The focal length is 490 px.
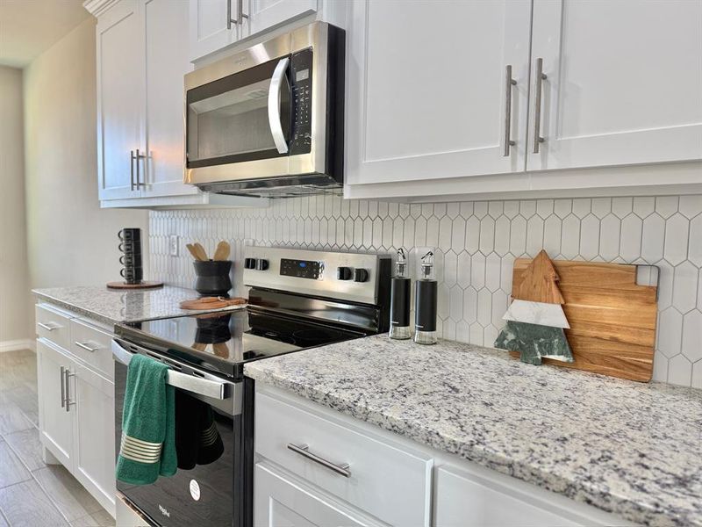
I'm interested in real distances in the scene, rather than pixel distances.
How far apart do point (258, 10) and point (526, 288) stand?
1.21 m

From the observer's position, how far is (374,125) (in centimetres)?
135

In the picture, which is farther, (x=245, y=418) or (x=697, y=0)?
(x=245, y=418)

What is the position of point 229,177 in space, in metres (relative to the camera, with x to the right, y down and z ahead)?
(-0.43, -0.30, 1.72)

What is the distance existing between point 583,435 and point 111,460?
1.77 m

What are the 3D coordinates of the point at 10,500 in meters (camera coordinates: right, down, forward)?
(-1.57, 1.09, 2.26)

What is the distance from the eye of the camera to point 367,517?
3.12ft

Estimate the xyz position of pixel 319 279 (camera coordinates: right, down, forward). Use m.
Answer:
(-0.12, 0.06, 1.82)

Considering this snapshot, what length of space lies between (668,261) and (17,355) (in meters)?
5.33

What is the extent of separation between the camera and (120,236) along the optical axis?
2789mm

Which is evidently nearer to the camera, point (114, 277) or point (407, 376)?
point (407, 376)

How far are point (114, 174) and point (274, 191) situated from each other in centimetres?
118

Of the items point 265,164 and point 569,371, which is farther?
point 265,164

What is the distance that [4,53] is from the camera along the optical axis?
4.21m

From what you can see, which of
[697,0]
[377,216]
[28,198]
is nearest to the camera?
[697,0]

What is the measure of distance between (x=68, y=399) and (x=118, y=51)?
1704 mm

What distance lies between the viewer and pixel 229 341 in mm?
1500

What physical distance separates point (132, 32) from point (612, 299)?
7.78ft

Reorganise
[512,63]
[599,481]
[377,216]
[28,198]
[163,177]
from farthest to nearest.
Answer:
[28,198]
[163,177]
[377,216]
[512,63]
[599,481]

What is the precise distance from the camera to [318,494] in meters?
1.03

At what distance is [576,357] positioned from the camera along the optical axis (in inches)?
48.8

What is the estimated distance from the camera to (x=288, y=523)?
1.11 m

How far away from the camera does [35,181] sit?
15.0 feet
